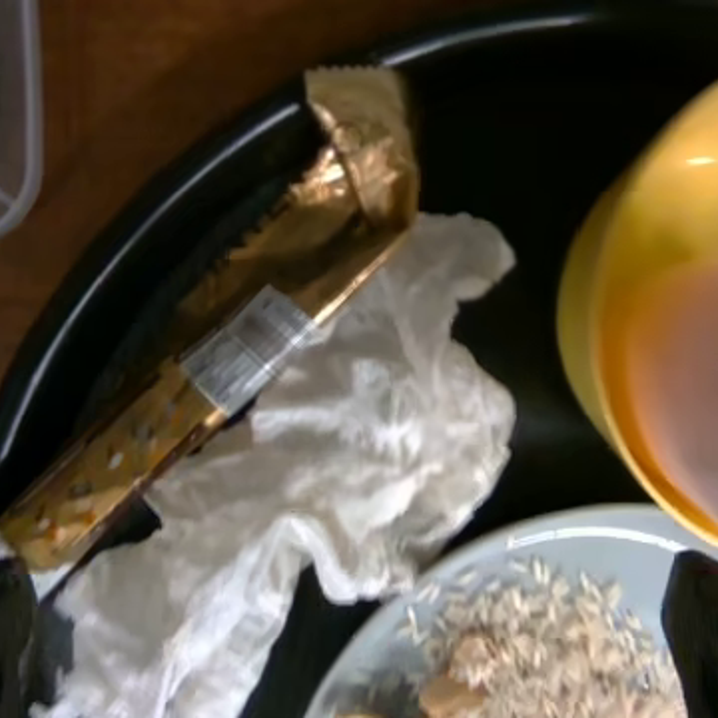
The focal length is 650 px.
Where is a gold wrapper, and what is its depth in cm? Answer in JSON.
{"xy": [336, 228], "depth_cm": 16.0}
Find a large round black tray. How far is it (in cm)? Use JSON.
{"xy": [551, 86], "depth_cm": 18.0}
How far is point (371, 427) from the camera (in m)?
0.16
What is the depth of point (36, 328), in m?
0.16
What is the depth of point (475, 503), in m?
0.16
